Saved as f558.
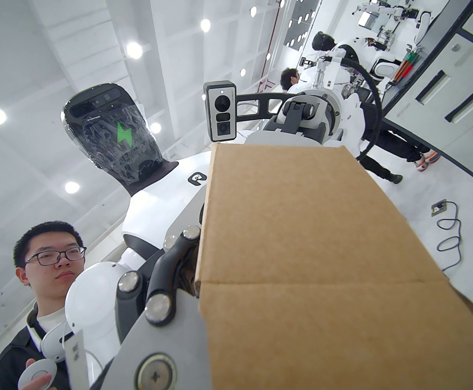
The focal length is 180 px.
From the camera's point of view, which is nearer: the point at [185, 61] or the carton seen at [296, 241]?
The carton seen at [296, 241].

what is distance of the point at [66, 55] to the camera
2.83 m.

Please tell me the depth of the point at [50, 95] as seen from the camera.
2.97 m.

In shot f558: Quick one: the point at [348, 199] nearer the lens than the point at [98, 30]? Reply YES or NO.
YES.

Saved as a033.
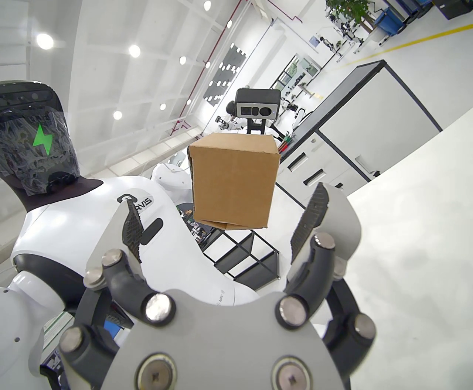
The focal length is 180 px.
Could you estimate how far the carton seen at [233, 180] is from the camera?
0.16 m.

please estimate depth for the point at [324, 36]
4.96 m.

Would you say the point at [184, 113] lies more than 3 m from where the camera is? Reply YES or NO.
YES.

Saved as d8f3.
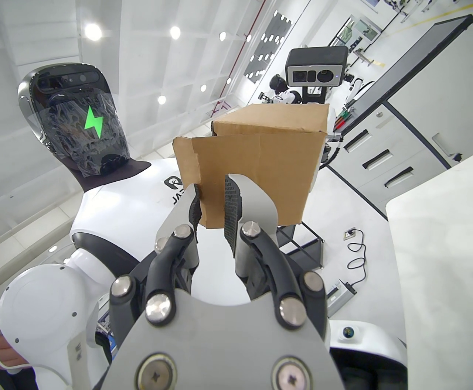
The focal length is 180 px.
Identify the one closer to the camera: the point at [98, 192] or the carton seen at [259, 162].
The carton seen at [259, 162].

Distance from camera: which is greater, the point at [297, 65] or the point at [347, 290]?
The point at [347, 290].

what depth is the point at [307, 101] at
0.27 m.

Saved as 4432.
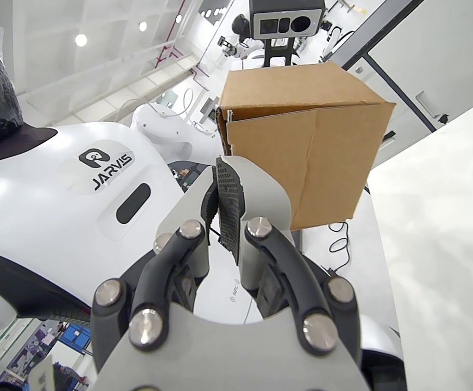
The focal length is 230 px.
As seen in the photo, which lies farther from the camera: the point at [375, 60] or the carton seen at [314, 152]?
The point at [375, 60].

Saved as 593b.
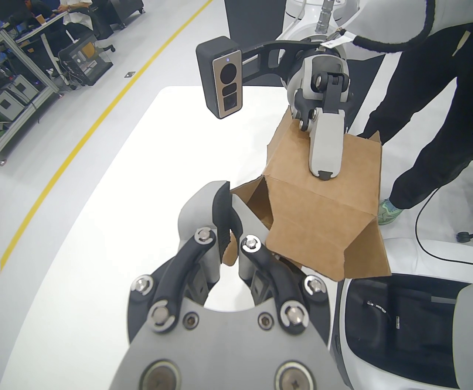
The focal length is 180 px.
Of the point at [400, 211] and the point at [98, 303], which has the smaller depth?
The point at [98, 303].

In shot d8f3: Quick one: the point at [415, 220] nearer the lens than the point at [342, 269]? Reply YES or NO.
YES.

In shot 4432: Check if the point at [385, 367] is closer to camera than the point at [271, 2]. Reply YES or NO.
NO.

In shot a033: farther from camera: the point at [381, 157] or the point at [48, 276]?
The point at [381, 157].

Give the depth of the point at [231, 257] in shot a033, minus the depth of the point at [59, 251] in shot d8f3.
-2.03 m.

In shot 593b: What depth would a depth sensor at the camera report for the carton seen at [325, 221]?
0.11 m.

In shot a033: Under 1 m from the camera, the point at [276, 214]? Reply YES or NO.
NO.

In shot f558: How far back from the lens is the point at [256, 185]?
0.08 m.

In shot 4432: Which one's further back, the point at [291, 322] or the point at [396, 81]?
The point at [396, 81].

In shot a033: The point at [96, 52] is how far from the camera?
3.46 m.

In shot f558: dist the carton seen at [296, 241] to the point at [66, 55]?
4.57 m.

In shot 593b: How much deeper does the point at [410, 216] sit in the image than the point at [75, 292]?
0.57 m.

